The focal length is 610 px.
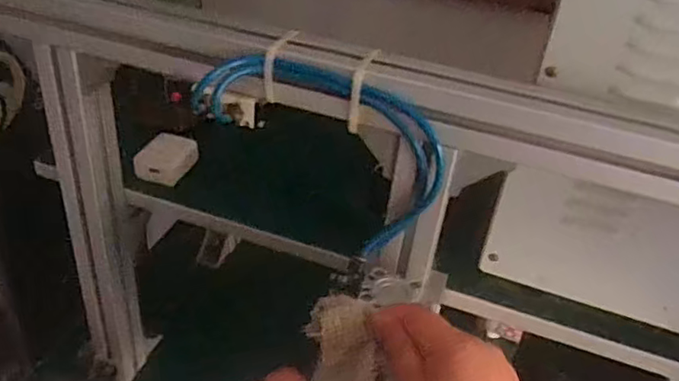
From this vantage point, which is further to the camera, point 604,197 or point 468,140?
point 604,197

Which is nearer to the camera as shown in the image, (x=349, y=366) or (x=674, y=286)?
(x=349, y=366)

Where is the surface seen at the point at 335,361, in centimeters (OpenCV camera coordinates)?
(-0.2, 10.4, 37.2)

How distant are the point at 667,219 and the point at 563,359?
155 mm

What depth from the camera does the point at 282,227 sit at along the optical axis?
73.7 cm

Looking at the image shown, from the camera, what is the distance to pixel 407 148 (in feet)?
1.386

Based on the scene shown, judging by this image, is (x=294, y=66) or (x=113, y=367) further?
(x=113, y=367)

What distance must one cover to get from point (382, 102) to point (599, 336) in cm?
28.6

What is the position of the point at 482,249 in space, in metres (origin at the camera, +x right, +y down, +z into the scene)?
(0.122, 0.050, 0.524)

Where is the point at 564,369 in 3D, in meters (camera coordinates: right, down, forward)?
(0.194, 0.154, 0.531)

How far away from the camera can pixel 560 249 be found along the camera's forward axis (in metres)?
0.499

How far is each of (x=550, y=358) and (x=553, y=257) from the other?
0.312 ft

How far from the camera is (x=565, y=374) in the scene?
1.740 ft

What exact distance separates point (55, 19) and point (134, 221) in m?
0.228

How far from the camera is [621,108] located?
0.419 metres

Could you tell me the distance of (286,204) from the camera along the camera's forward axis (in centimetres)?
73.4

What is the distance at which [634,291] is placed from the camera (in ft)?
1.605

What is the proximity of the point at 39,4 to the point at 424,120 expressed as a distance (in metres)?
0.315

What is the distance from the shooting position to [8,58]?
0.649 m

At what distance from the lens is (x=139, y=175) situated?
622 mm

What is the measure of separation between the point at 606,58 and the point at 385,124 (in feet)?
0.504

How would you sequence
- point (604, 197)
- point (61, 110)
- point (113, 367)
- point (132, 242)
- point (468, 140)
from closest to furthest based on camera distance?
1. point (468, 140)
2. point (604, 197)
3. point (61, 110)
4. point (132, 242)
5. point (113, 367)

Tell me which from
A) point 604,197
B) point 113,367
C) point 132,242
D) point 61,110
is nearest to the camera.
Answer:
point 604,197
